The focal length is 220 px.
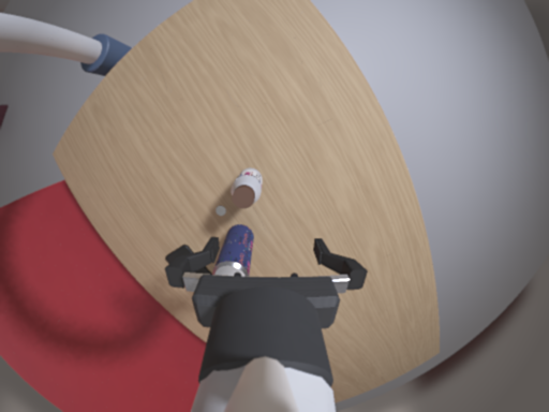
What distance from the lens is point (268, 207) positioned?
40.2 centimetres

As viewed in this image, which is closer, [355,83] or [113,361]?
[355,83]

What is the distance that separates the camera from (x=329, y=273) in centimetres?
45.6

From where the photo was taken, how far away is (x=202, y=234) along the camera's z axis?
16.43 inches

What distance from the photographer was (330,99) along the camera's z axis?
1.108 ft

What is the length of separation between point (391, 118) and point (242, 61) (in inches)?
47.05

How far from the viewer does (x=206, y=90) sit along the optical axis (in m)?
0.327

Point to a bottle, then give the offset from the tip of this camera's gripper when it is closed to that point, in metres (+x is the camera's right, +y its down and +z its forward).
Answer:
(246, 192), offset (-0.030, -0.050, 0.098)

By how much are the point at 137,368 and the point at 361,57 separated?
5.807 feet

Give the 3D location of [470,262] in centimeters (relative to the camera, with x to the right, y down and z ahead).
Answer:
(207.1, 59.6, 159.6)

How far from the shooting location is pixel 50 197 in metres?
0.437

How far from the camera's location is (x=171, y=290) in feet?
1.534

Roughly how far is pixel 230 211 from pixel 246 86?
0.748ft

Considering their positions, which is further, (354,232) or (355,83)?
(354,232)

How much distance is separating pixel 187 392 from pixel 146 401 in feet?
0.577

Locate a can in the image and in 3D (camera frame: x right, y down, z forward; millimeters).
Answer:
(235, 252), at (-58, 69, 312)

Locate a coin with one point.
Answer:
[221,210]

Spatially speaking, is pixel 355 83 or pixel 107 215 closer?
pixel 355 83

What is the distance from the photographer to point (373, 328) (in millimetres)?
540

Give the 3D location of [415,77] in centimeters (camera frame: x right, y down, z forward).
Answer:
(93.2, -84.7, 105.5)
